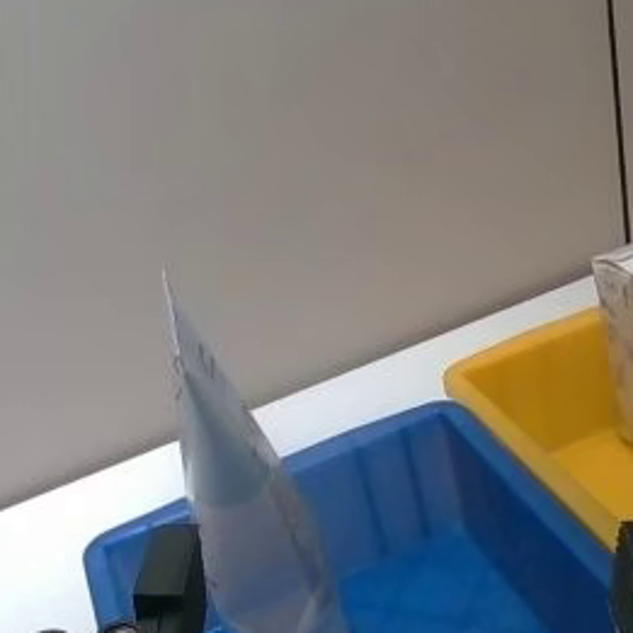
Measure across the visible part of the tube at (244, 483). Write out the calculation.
Real span ≈ 3.6 cm
Edges: (190, 501), (285, 470)
Span in pixels = √((285 − 190)² + (501 − 470)²) = 100 px
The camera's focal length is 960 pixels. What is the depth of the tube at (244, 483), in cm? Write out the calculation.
Depth = focal length × real span / span in pixels = 960 × 3.6 / 100 = 34.6 cm
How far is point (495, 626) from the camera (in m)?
0.412
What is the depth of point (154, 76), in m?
0.512
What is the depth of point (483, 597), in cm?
42.8
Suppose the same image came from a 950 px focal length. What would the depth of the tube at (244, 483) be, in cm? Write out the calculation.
Depth = focal length × real span / span in pixels = 950 × 3.6 / 100 = 34.2 cm
